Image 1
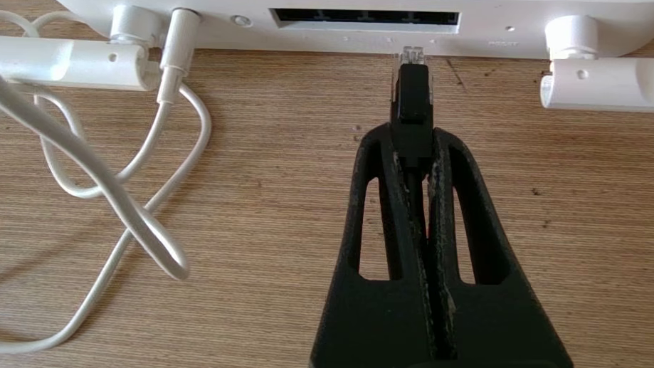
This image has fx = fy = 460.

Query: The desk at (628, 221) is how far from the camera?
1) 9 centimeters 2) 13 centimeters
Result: 2)
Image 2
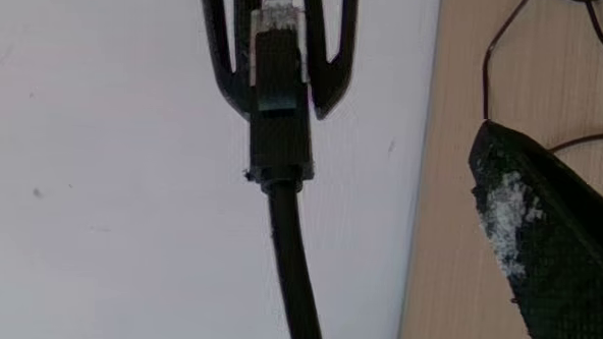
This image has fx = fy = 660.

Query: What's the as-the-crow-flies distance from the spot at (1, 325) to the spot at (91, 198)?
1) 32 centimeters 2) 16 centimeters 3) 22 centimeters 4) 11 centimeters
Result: 4)
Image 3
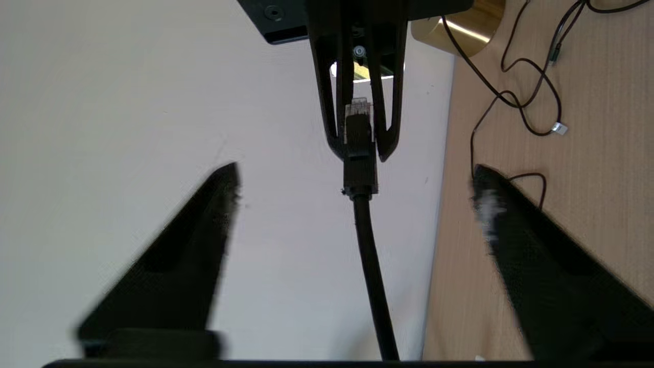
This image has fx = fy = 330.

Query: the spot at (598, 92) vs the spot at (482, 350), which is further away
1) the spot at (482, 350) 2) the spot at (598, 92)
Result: 1)
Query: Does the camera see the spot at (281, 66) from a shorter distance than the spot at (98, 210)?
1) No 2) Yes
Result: 1)
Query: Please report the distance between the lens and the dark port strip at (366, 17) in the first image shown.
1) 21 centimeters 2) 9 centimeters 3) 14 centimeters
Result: 3)
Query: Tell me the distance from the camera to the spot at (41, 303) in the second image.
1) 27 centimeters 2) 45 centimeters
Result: 2)
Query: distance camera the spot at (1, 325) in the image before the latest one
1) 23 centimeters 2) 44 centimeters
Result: 2)
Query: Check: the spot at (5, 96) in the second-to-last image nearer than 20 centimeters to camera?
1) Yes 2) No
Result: 2)
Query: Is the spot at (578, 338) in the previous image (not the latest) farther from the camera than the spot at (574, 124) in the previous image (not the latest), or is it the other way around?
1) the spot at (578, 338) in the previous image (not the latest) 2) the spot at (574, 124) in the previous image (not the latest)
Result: 2)
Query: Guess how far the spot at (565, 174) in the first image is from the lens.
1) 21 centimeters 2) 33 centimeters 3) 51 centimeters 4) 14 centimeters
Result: 4)
